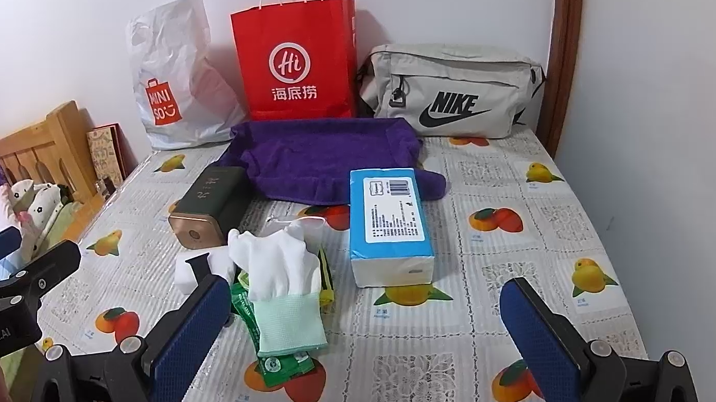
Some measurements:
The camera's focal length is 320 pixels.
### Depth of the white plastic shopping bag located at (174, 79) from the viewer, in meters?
Somewhere near 0.515 meters.

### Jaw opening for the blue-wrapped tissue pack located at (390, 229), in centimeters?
Probably around 8.8 centimeters.

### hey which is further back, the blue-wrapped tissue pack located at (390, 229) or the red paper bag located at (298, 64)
Looks like the red paper bag.

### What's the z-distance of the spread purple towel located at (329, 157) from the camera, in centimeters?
Estimated at 57.6 centimeters.

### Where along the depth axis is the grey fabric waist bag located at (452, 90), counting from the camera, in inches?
22.7 inches or so.

